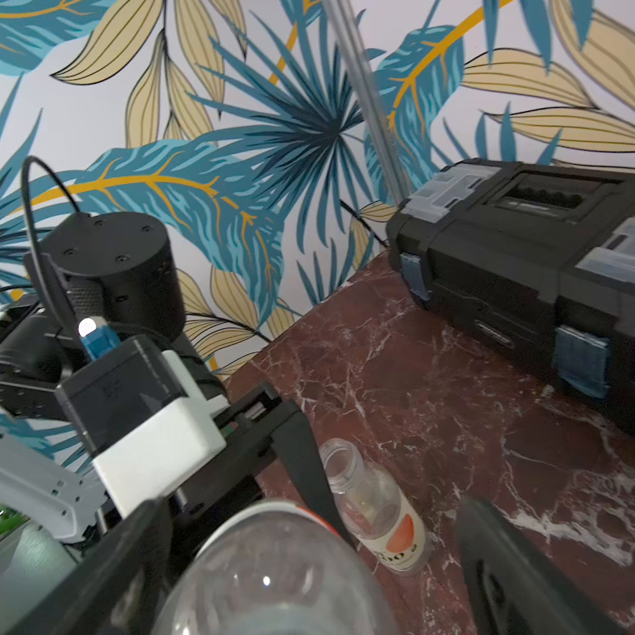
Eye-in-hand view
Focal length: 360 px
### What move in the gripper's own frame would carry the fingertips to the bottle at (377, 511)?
Right: 6.0 centimeters, then down: 21.3 centimeters, then forward: 15.6 centimeters

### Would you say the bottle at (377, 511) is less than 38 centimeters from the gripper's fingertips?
Yes

